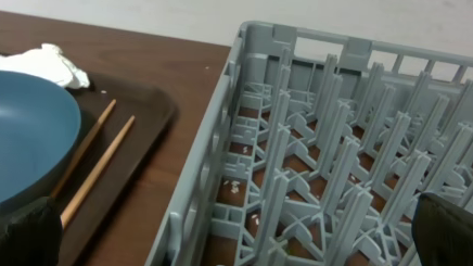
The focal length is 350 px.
Question: After mirroring the image left-to-right, is the brown tray @ (x=144, y=102) on the right or left side?
Answer: Right.

Question: If this photo were cropped to just its left half, would most of the white tissue @ (x=43, y=63) survive the crop?
Answer: Yes.

